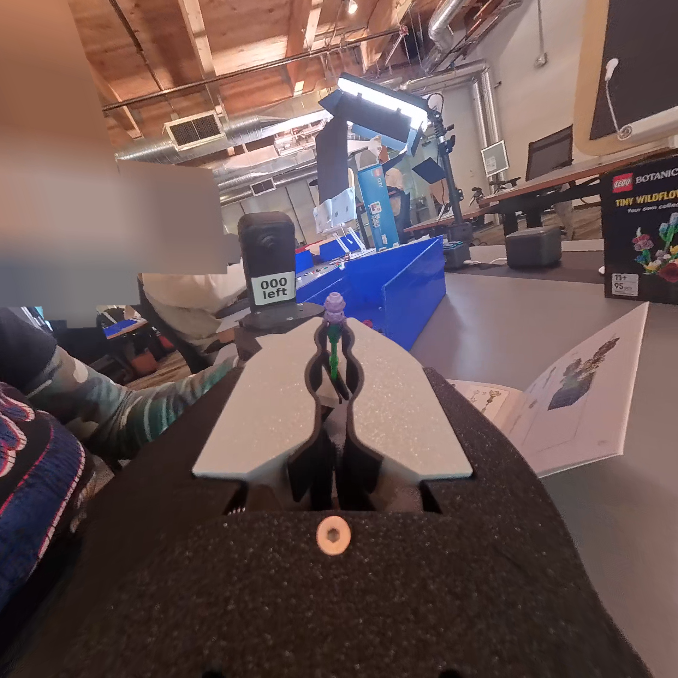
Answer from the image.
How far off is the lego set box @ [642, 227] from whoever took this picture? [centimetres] Around 27.2 cm.
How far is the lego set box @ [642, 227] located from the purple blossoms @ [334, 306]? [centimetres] Around 33.7 cm.
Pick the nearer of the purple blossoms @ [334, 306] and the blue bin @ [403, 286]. The purple blossoms.
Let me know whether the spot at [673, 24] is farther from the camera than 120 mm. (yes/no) Yes.
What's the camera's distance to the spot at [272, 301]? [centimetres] Around 26.8 cm.
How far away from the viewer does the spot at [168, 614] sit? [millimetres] Around 41 mm.
